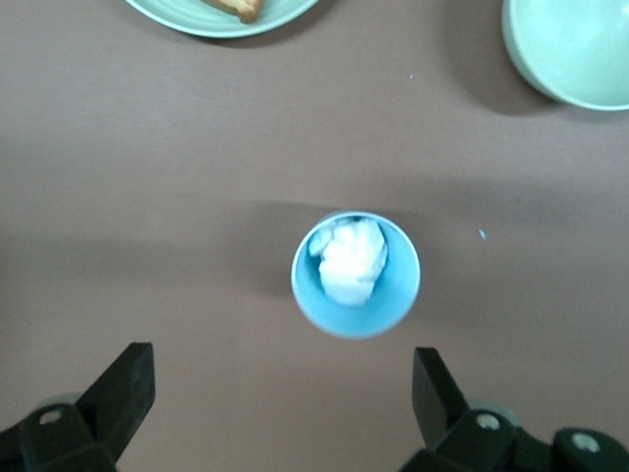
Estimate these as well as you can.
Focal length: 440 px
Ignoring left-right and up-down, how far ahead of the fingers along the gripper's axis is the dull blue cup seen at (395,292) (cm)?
13.3 cm
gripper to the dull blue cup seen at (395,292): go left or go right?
Right
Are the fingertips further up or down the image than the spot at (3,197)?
Down
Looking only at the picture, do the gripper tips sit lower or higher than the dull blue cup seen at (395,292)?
Lower
